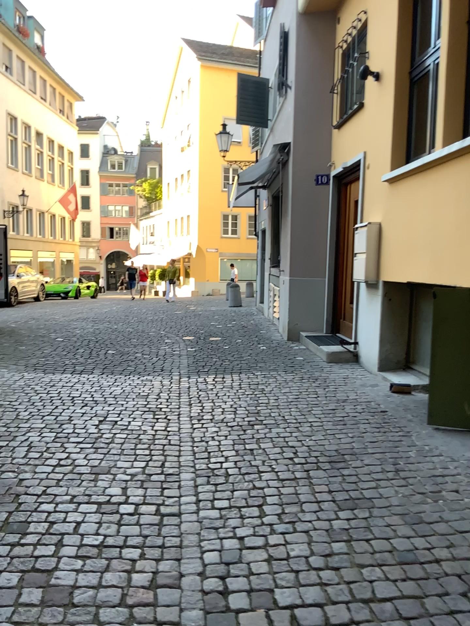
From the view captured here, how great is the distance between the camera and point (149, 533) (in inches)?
94.9

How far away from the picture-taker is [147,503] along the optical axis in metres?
2.70

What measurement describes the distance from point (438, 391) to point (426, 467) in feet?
2.83

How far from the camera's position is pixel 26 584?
1.99 metres

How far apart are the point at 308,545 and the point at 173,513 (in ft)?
2.29

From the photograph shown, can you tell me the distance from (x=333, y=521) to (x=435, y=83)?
3.52 meters

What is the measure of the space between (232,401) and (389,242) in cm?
209

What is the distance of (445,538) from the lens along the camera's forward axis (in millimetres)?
2359

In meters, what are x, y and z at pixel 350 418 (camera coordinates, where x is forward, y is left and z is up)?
(4.14, -0.92, -0.89)

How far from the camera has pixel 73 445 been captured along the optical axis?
346 centimetres

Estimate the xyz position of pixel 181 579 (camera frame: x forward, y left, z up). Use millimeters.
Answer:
(2080, 212, -1095)

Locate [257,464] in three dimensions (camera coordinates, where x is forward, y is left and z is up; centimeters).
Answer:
(324, -14, -99)

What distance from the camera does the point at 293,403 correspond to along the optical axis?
15.1ft

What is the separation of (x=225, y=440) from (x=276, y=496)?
0.95m

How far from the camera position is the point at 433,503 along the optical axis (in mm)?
2682

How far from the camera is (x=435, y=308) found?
3.88 meters

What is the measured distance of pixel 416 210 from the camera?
178 inches

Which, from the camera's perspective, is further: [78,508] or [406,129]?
[406,129]

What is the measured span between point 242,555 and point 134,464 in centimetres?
116
